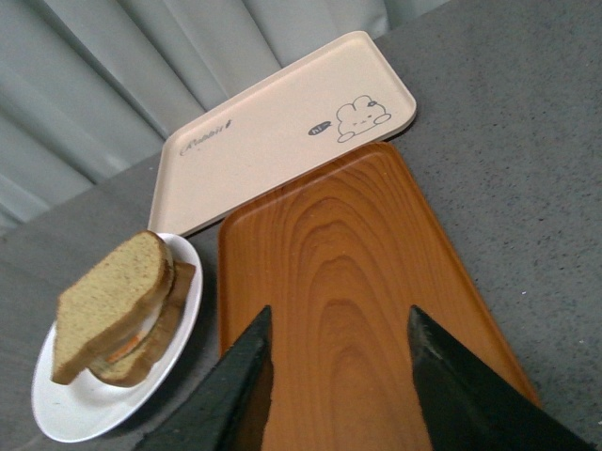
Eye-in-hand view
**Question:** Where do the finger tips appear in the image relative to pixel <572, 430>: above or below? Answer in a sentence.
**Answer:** In the image, the finger tips are above pixel <572, 430>.

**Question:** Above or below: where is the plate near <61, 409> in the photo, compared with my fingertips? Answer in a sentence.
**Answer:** The plate near <61, 409> appears below the fingertips in the photo.

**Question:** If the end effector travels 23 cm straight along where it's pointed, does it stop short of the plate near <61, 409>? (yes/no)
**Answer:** No

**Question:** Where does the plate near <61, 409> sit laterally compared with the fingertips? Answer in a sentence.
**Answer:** The left/right gap between the gripper fingers and the plate near <61, 409> measures 24.5 cm left.

